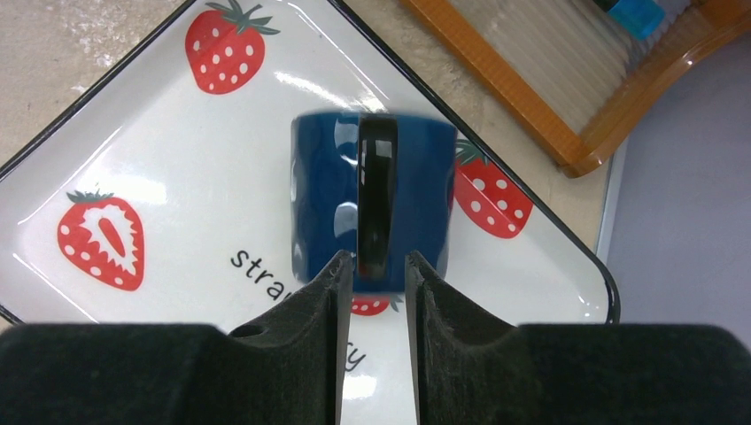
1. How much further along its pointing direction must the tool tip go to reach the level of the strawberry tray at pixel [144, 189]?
7.7 centimeters.
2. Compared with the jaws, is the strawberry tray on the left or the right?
Left.
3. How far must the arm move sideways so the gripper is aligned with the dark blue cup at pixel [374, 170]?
0.2 centimeters to the left.
